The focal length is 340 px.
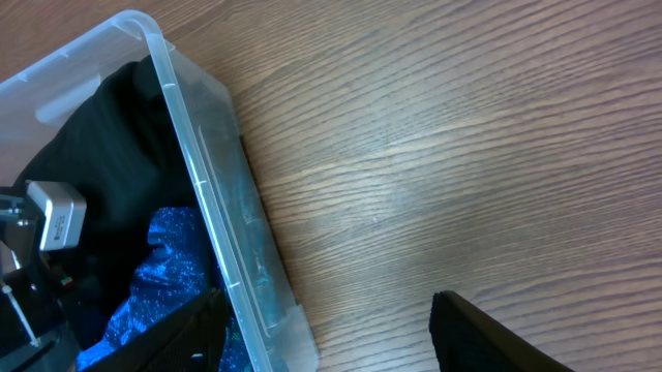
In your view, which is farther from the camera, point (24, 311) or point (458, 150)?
point (458, 150)

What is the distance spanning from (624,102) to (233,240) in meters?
0.361

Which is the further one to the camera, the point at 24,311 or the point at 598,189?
the point at 598,189

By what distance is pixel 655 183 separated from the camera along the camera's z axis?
0.292 metres

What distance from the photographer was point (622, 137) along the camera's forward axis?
0.298 meters

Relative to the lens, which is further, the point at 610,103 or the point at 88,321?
the point at 610,103

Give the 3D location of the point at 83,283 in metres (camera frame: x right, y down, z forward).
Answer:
(-0.198, 0.080, 0.269)

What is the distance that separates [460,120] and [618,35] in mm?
149

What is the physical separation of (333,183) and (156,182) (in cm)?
17.2

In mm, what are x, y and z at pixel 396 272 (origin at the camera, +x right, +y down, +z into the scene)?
(71, 91, 349)

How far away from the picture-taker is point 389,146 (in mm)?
349

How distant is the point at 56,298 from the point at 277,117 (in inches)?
10.09

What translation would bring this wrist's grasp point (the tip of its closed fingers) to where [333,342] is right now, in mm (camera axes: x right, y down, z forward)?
(6, 139, 273)

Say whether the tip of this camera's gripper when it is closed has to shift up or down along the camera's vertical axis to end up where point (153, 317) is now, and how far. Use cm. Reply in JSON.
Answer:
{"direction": "down", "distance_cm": 7.5}

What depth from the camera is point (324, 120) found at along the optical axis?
366mm

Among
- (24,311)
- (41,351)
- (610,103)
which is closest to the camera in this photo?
(24,311)

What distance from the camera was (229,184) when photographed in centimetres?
32.2

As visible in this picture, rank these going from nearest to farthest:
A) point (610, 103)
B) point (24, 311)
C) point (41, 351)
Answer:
point (24, 311) < point (41, 351) < point (610, 103)

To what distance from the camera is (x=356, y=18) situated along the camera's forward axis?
1.167 feet

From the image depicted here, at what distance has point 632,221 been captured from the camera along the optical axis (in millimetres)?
297

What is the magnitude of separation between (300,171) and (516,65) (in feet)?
0.785

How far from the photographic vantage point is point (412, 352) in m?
0.347

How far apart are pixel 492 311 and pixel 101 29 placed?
43.3 cm

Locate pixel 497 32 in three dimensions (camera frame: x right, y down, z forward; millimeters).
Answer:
(163, -147, 322)

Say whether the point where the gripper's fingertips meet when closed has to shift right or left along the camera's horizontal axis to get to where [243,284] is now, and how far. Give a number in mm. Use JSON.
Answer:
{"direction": "left", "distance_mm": 63}

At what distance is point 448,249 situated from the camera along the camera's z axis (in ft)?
1.103

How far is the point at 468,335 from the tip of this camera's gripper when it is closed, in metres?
0.038
